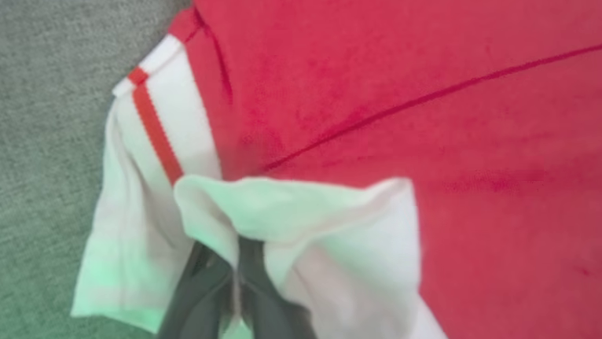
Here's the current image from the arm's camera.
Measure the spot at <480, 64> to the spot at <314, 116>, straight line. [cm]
6.9

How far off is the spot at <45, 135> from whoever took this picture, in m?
0.083

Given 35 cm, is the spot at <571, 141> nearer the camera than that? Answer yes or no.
yes

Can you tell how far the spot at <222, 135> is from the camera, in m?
0.097

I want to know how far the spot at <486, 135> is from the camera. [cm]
14.3

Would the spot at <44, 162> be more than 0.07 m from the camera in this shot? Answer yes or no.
yes

